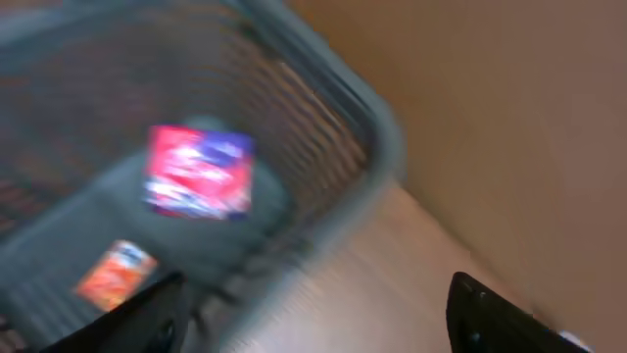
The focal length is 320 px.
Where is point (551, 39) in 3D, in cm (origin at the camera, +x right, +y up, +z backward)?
(24.7, 14.4, -33.0)

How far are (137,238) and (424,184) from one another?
482 mm

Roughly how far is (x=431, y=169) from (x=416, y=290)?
8.68 inches

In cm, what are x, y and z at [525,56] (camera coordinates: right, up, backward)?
(23.7, 13.7, -35.5)

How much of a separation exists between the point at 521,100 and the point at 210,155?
1.344 feet

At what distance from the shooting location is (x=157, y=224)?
0.448 meters

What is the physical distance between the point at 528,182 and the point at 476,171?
72 millimetres

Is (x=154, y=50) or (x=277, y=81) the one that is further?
(x=277, y=81)

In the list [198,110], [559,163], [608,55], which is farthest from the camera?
[198,110]

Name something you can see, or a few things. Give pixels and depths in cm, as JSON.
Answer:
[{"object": "red packet", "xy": [198, 171], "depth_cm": 43.7}, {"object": "orange packet", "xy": [116, 275], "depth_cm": 41.0}]

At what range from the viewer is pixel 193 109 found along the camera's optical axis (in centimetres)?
46.4

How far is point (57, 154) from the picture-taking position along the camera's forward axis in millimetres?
345

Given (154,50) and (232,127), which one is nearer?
(154,50)

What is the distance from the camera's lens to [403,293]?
56.2cm

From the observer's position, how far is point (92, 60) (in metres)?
0.290

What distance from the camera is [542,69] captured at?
351 millimetres

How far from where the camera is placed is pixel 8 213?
354 mm

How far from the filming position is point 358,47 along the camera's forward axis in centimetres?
51.2
